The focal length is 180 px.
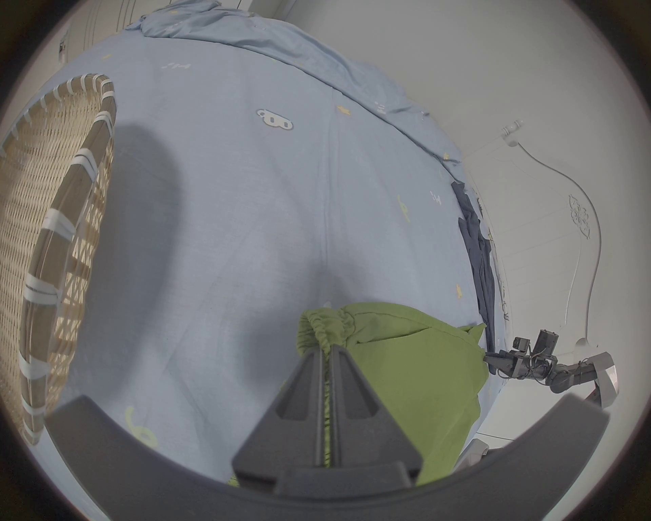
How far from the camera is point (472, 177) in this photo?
0.88 metres

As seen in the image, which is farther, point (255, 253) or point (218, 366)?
point (255, 253)

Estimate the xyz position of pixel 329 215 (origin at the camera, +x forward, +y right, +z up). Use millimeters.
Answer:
(185, 4, 48)

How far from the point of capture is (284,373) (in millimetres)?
118

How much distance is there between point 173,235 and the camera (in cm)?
10.3

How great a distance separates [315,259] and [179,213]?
0.397 ft

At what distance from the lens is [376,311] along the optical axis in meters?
0.15

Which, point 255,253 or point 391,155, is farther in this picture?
point 391,155

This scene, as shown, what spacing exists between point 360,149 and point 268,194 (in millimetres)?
202

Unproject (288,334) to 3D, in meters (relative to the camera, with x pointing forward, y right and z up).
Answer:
(0.129, -0.030, -0.058)

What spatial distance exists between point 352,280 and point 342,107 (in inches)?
14.18

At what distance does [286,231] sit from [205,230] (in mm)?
68

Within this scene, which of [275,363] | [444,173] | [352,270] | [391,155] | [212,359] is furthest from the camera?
[444,173]

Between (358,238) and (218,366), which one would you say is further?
(358,238)

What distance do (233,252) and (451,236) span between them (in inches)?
18.36

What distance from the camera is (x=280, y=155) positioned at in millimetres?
174

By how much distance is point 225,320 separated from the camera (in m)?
0.11

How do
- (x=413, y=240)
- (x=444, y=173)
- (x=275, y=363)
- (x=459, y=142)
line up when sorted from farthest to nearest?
(x=459, y=142), (x=444, y=173), (x=413, y=240), (x=275, y=363)

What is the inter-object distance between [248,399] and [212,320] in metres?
0.06

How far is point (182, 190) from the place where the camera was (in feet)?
0.37

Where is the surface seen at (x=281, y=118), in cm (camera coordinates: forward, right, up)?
(19.3, -6.0, 19.1)

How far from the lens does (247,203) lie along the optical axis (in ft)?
0.46

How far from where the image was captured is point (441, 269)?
0.30 metres
